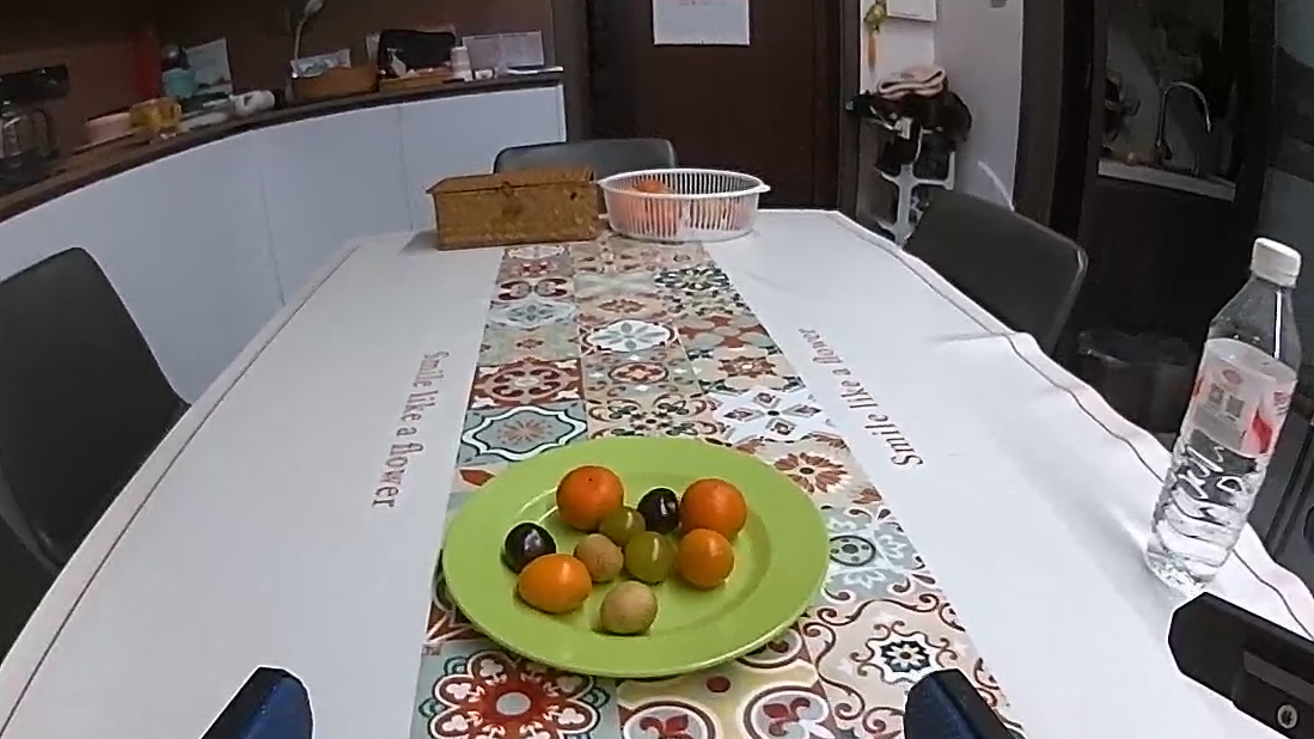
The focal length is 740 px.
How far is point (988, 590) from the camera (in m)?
0.387
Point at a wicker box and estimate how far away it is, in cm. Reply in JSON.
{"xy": [511, 206], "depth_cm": 106.7}
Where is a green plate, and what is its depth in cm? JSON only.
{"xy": [743, 616], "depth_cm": 36.7}
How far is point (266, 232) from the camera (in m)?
1.884
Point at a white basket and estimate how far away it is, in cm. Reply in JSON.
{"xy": [684, 202], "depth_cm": 103.5}
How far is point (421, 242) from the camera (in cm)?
115.8
